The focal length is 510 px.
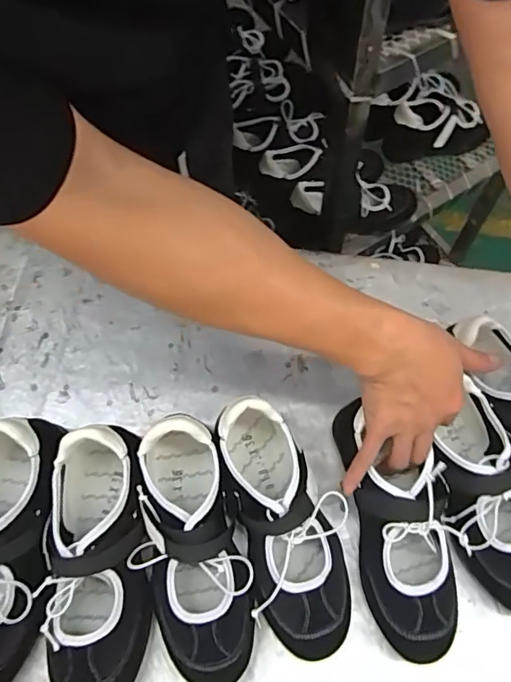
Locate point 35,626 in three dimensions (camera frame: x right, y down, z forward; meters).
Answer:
(-0.189, 0.247, 0.453)

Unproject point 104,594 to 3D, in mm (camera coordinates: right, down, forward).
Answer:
(-139, 236, 482)

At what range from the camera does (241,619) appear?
16.98 inches

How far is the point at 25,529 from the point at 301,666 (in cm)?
27.1

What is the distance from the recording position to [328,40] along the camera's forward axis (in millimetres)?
545

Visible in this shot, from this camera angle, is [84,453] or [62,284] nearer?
[84,453]

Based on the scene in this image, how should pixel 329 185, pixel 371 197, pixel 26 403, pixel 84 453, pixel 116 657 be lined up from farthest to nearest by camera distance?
pixel 371 197, pixel 329 185, pixel 26 403, pixel 84 453, pixel 116 657

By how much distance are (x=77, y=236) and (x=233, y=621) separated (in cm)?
32.9

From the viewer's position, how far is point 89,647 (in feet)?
1.375

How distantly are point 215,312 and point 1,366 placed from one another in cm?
36.3

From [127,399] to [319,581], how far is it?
0.279 metres

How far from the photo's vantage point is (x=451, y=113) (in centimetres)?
90.6

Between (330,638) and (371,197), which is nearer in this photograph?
(330,638)

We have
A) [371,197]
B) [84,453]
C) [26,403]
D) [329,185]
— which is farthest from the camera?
[371,197]

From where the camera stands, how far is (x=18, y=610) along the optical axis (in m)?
0.440

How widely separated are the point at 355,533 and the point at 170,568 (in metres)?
0.177

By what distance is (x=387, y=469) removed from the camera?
0.448 m

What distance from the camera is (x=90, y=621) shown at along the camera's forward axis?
466 millimetres

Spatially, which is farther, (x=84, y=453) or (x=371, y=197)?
(x=371, y=197)

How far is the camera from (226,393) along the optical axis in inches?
22.28

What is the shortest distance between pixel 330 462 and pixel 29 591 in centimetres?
29.1

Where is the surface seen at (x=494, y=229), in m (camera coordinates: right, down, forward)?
(0.717, -0.332, 1.490)

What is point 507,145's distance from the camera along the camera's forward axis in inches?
12.89
